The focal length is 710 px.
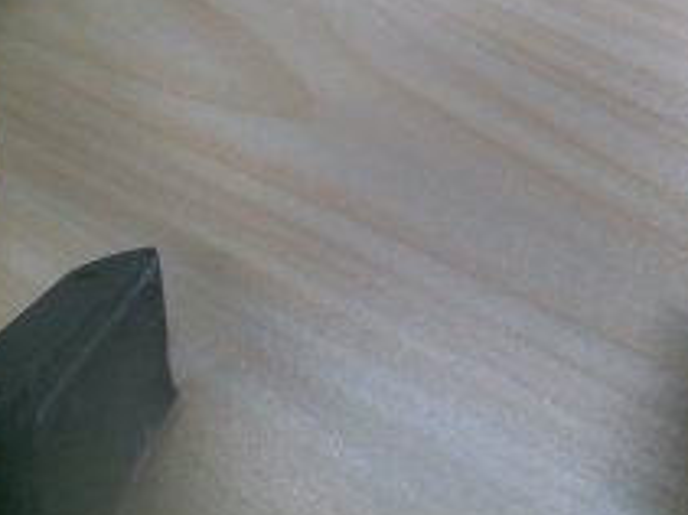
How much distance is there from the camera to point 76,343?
71 mm

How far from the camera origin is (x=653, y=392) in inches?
3.92

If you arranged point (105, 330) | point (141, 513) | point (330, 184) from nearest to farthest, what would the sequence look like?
point (105, 330), point (141, 513), point (330, 184)

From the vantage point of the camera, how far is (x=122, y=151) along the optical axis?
125 mm

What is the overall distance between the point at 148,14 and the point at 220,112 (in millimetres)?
30

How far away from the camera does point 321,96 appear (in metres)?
0.13

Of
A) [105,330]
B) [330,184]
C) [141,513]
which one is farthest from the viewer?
[330,184]

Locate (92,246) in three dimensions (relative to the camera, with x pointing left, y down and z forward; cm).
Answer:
(4.0, -0.2, 11.6)

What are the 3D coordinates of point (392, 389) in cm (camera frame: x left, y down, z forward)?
(-0.7, 1.9, 10.2)

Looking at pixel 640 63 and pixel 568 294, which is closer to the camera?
pixel 568 294

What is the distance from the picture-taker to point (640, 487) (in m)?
0.09

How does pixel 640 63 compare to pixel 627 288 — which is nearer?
pixel 627 288

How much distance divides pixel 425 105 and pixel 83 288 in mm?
69

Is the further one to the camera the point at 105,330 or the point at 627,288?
the point at 627,288

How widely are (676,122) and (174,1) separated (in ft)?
0.32

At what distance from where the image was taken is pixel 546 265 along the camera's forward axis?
110mm

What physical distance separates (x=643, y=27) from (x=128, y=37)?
0.10 metres

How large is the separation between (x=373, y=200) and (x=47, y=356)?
6.2cm

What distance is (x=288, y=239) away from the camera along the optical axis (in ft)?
0.38

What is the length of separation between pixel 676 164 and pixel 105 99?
10.1cm

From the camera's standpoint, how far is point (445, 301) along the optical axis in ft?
0.35

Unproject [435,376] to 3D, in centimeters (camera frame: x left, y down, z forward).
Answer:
(-1.3, 1.7, 10.3)

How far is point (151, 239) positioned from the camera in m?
0.12
